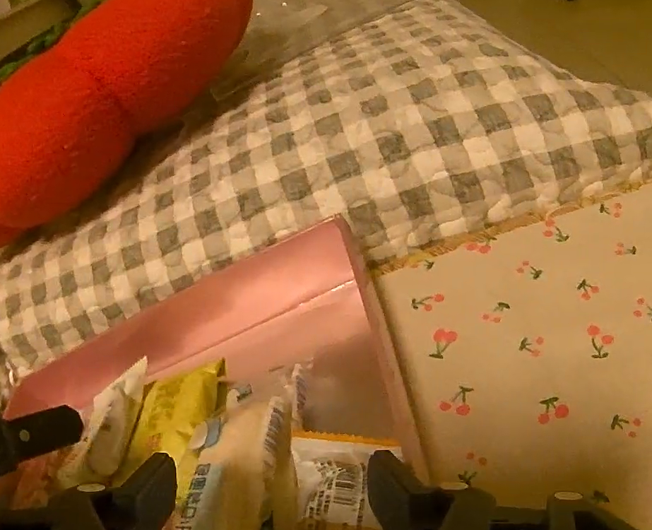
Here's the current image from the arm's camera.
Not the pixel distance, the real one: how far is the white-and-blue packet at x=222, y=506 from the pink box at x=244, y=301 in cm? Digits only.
15.2
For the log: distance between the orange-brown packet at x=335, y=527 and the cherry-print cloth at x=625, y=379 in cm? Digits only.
13.3
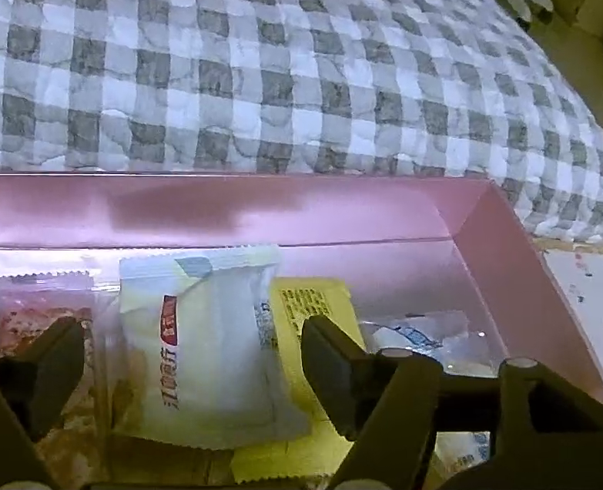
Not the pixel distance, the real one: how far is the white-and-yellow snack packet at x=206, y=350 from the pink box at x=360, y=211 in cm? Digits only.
11.9
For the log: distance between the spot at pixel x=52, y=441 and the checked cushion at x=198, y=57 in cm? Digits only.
18.5
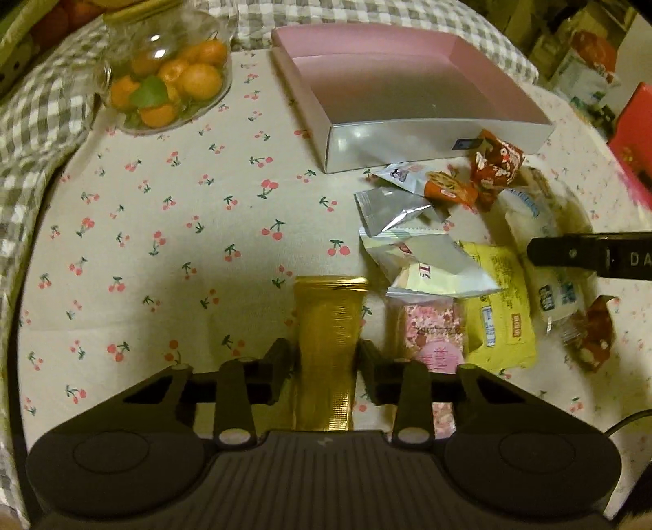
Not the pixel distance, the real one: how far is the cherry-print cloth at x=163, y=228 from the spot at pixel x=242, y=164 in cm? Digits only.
7.7
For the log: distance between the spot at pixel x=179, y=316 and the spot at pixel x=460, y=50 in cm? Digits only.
44.7
